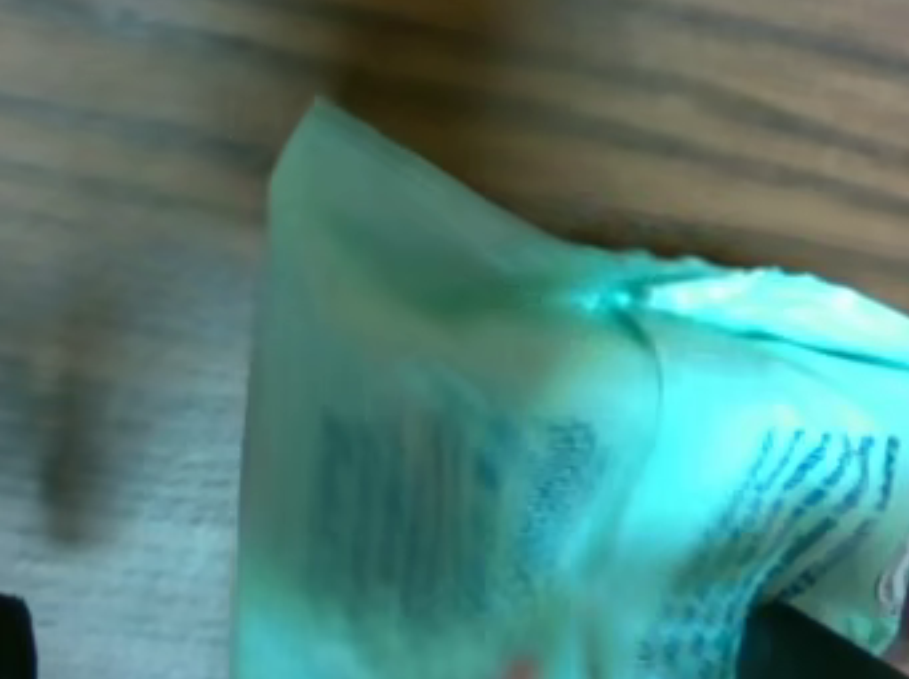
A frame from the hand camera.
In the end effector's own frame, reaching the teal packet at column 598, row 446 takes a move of 2.1 cm right, 2.4 cm up and 0.2 cm forward.
